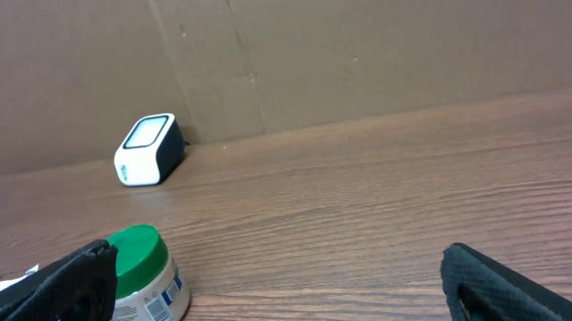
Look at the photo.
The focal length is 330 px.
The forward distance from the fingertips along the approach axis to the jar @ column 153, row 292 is 12.4 cm.
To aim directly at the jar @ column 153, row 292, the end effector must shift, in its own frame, down.
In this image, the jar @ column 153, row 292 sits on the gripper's left.
